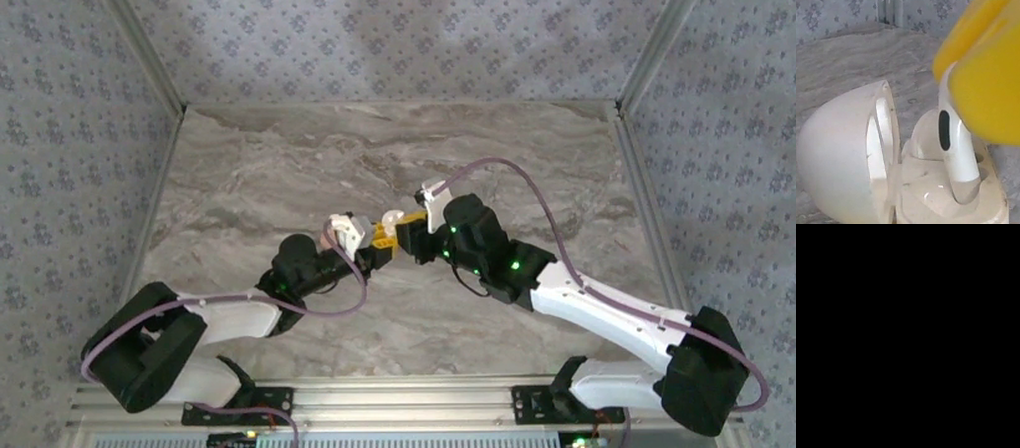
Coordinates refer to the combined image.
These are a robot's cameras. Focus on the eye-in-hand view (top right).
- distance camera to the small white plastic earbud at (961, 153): 7.1 cm.
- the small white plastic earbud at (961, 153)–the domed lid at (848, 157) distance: 2.1 cm.
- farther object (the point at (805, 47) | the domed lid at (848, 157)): The point at (805, 47).
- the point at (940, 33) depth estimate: 82.5 cm.
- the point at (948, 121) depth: 7.3 cm.
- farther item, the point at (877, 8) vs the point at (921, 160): The point at (877, 8).
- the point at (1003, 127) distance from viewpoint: 6.8 cm.
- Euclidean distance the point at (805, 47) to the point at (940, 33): 29.2 cm.
